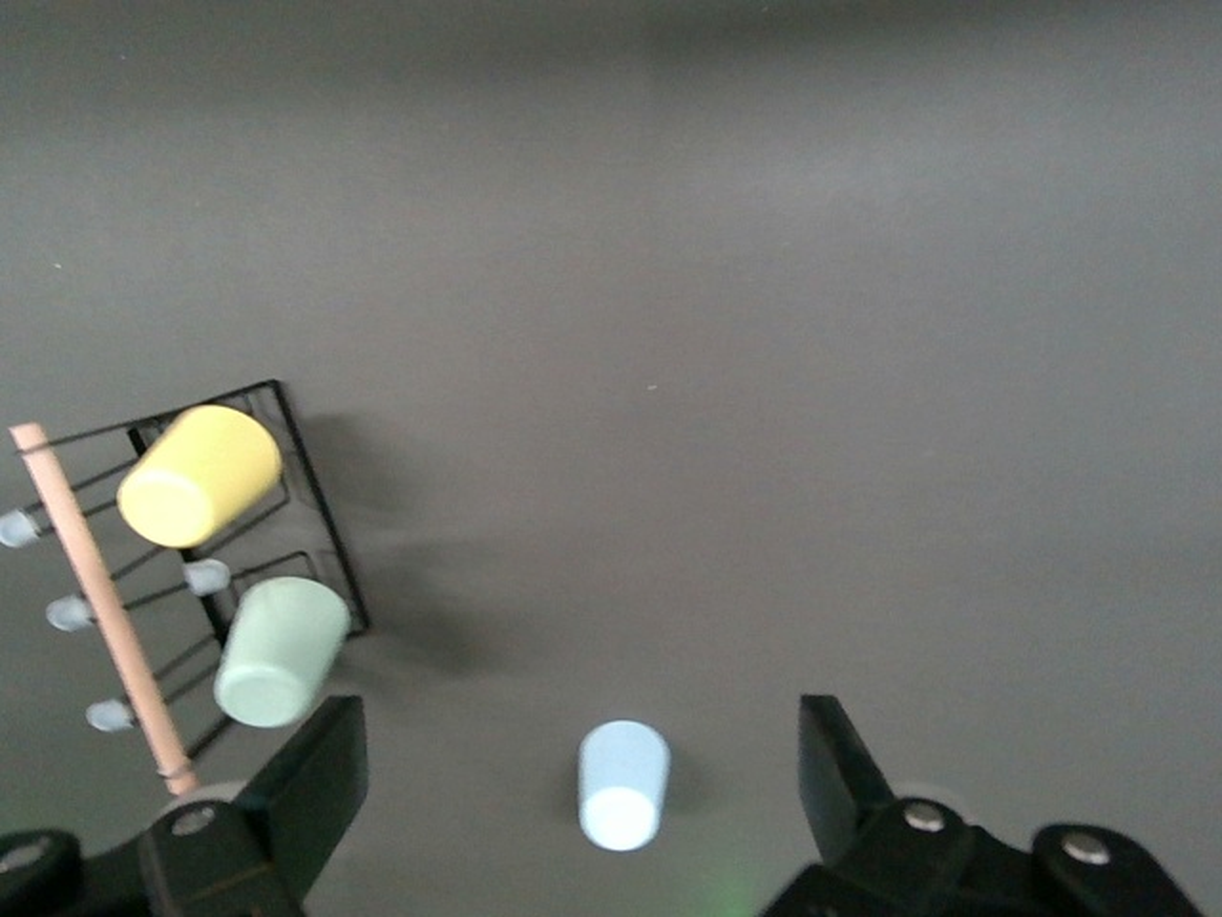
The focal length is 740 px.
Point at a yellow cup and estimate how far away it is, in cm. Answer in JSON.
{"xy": [214, 463], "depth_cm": 46.8}
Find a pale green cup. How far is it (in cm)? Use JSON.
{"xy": [291, 625], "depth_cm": 49.8}
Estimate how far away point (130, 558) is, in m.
0.631
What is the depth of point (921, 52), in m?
0.523
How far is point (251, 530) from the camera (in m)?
0.620
